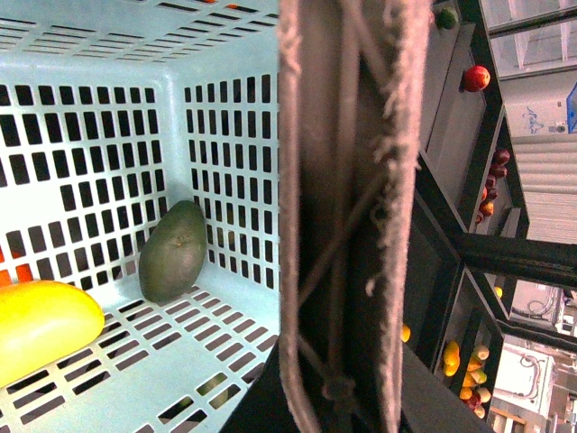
required jaw opening for the avocado:
56 mm
the avocado tip-to-tip length:
94 mm
which farther the mango or the avocado:
the avocado
